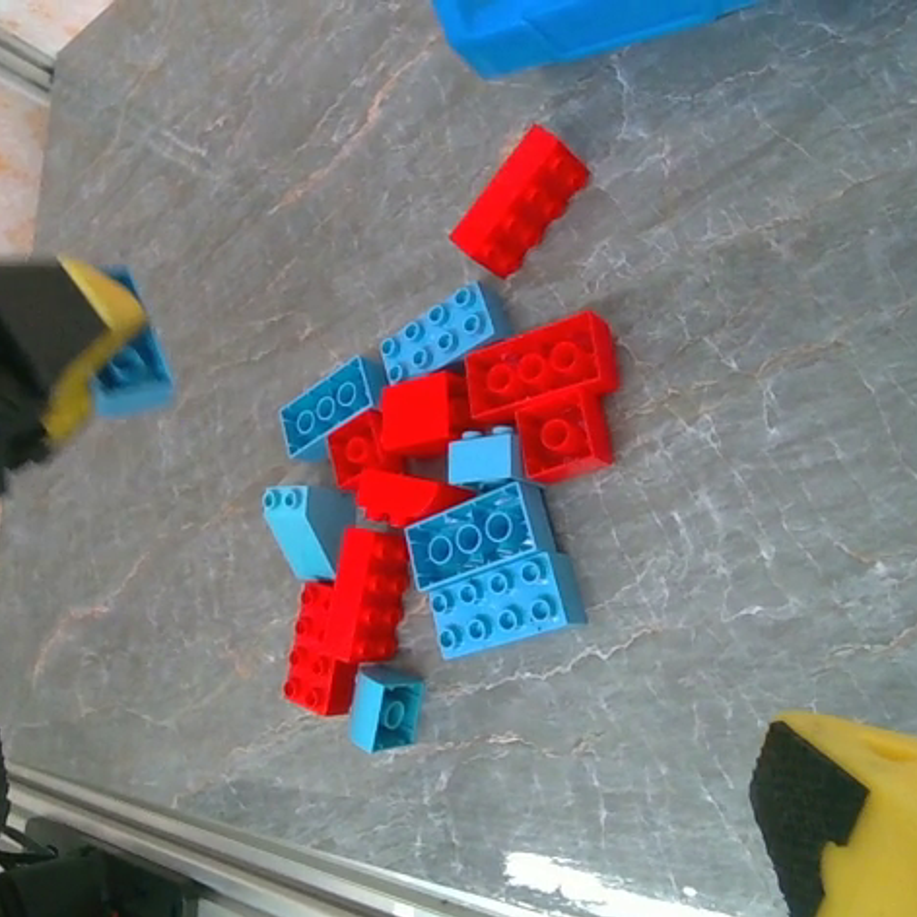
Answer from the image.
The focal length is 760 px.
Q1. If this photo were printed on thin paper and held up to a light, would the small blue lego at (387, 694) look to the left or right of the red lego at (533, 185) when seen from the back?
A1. right

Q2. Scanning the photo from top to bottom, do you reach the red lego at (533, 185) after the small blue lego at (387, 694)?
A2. no

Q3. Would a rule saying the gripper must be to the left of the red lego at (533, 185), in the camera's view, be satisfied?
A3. yes

